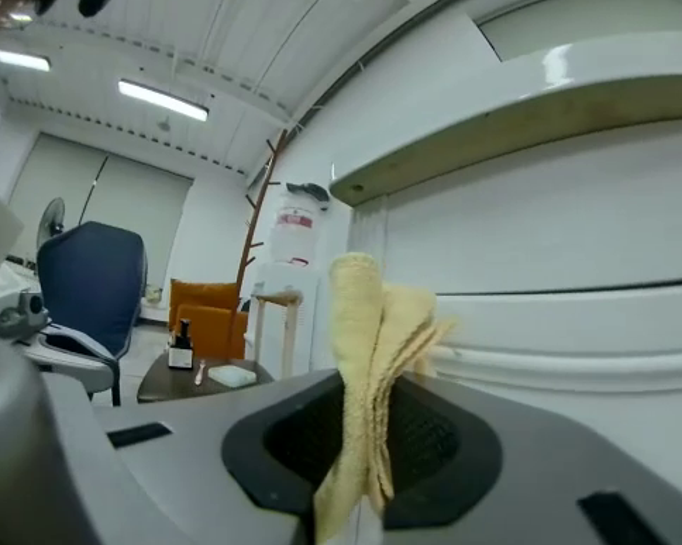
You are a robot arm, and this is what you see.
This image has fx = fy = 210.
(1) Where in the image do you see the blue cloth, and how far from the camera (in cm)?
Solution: I can't tell, because I don't see any blue cloth.
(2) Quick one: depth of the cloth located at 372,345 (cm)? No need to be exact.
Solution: From the viewpoint of this photo, the cloth located at 372,345 is 9 cm away.
